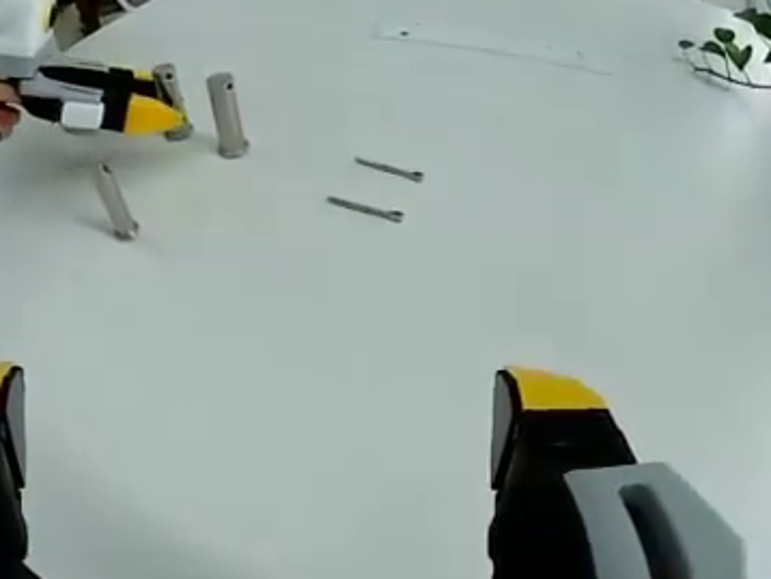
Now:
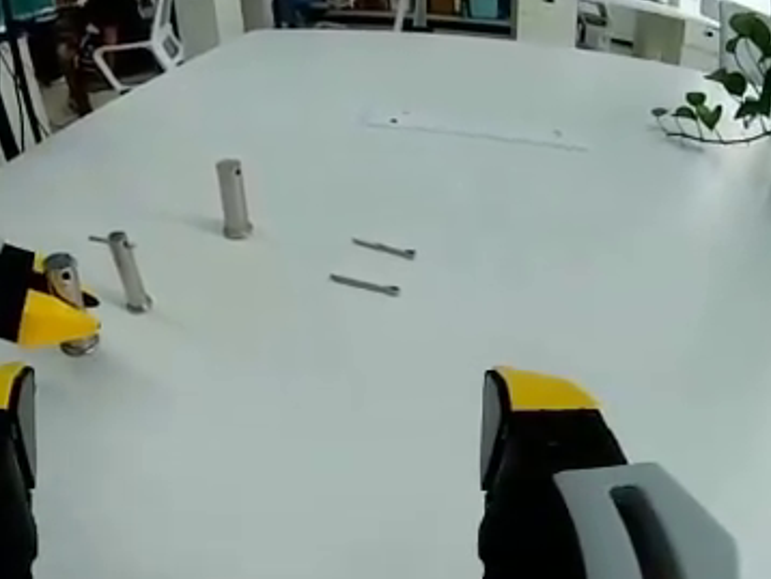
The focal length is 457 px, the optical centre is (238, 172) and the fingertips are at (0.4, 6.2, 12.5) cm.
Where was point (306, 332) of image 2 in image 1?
[299, 261]
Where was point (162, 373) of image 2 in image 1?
[150, 303]
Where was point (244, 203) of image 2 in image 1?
[238, 119]
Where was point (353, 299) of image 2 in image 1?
[352, 224]
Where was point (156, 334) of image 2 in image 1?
[143, 262]
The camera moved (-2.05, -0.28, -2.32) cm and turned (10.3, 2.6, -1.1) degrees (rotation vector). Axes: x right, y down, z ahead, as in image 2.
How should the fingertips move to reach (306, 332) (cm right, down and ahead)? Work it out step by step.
Match in image 1: (299, 261)
Lens distortion: too large to triangulate
Depth ≈ 27.5 cm
Right of the camera ≈ 4.3 cm
Down from the camera ≈ 10.2 cm
Offset = (right, down, depth) - fingertips = (4.3, 10.2, 27.5) - (0.4, 6.2, 12.5) = (3.9, 4.0, 15.0) cm
Would closing now pinch that exact spot? no
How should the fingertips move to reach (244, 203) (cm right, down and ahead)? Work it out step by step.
Match in image 1: (238, 119)
Lens distortion: small
Without the rotation = (238, 119) rotated by (-10.3, -2.6, 1.1) degrees = (217, 201)
Parallax in x = 217 - 244 = -27 px
Pixels from centre = 217 - 238 = -21 px
Depth = (focal length · move right - pixels from centre · move ahead) / parallax = (457 · (-2.05) - (-21) · (-2.32)) / (-27) = (-936.85 - 48.72) / (-27) = -985.57 / (-27) = 36.5 cm
Right of the camera = (x - centre x) · depth / focal length = (244 - 238) · 36.5 / 457 = 0.5 cm
Down from the camera = (y - centre y) · depth / focal length = (203 - 172) · 36.5 / 457 = 2.5 cm
Offset = (right, down, depth) - fingertips = (0.5, 2.5, 36.5) - (0.4, 6.2, 12.5) = (0.1, -3.7, 24.0) cm
Would closing now pinch that exact spot? no
